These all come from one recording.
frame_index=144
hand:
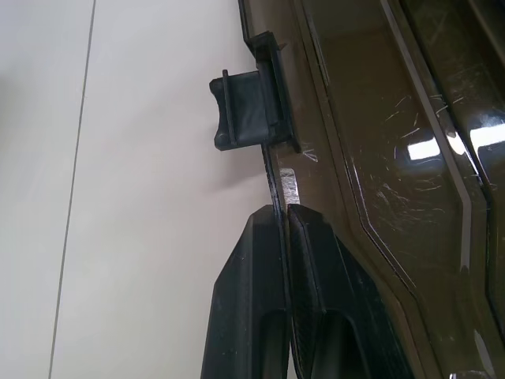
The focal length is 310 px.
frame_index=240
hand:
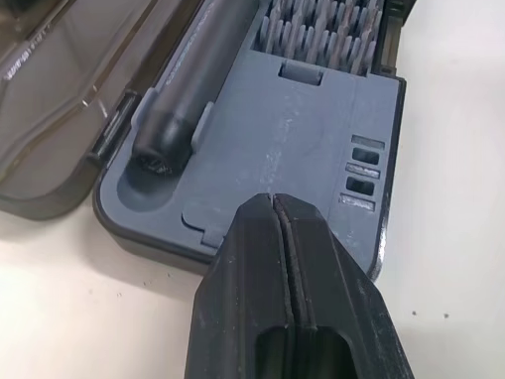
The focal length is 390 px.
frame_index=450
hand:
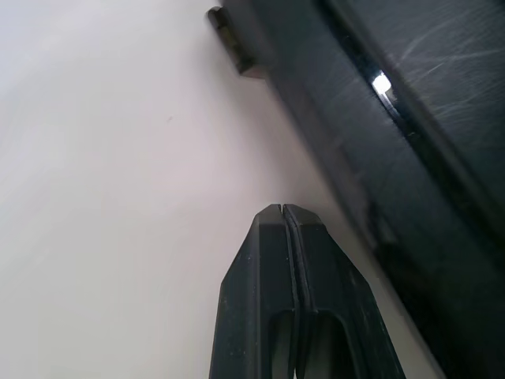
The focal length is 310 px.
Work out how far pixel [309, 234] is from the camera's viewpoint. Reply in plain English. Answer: The estimated depth of pixel [309, 234] from the camera is 7.3 centimeters.
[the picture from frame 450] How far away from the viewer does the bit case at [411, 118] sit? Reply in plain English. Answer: The bit case at [411, 118] lies at roughly 6.6 centimeters from the camera.
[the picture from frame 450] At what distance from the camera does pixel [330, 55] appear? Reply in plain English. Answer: From where the picture was taken, pixel [330, 55] is about 7.3 centimeters away.
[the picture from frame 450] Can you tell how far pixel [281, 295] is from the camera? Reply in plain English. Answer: The camera depth at pixel [281, 295] is 6.0 centimeters.
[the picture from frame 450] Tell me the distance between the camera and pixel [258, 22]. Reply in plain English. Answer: Pixel [258, 22] sits 8.1 centimeters from the camera.
